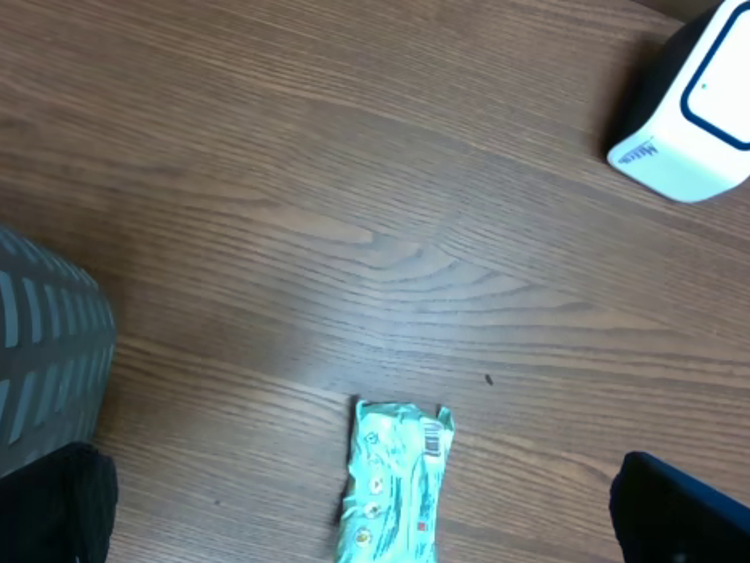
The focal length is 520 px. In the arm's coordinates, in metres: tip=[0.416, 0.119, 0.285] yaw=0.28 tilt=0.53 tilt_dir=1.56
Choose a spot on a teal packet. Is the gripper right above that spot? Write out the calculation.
Teal packet: pixel (399, 436)
Going straight down, the gripper lands at: (289, 355)
Error right in the image ≈ 0.078 m
Error up in the image ≈ -0.055 m
Image right, in the arm's axes = (cos(yaw), sin(yaw)) = (cos(0.28), sin(0.28)) = (0.961, 0.276)
Image up, in the arm's axes = (-sin(yaw), cos(yaw)) = (-0.276, 0.961)
Move = error right * image right + error up * image up = 0.078 * (0.961, 0.276) + (-0.055) * (-0.276, 0.961) = (0.090, -0.031) m
Goal = tip + move = (0.416, 0.119) + (0.090, -0.031) = (0.506, 0.088) m
Length of the move = sqrt(0.090^2 + (-0.031)^2) = 0.095 m
Lined up (within 0.02 m)? 0.095 >= 0.02, so no
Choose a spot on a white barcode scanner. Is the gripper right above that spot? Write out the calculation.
White barcode scanner: pixel (733, 74)
Going straight down, the gripper lands at: (289, 355)
Error right in the image ≈ 0.297 m
Error up in the image ≈ 0.200 m
Image right, in the arm's axes = (cos(yaw), sin(yaw)) = (cos(0.28), sin(0.28)) = (0.961, 0.276)
Image up, in the arm's axes = (-sin(yaw), cos(yaw)) = (-0.276, 0.961)
Move = error right * image right + error up * image up = 0.297 * (0.961, 0.276) + 0.200 * (-0.276, 0.961) = (0.230, 0.274) m
Goal = tip + move = (0.416, 0.119) + (0.230, 0.274) = (0.646, 0.393) m
Length of the move = sqrt(0.230^2 + 0.274^2) = 0.358 m
Lined up (within 0.02 m)? 0.358 >= 0.02, so no
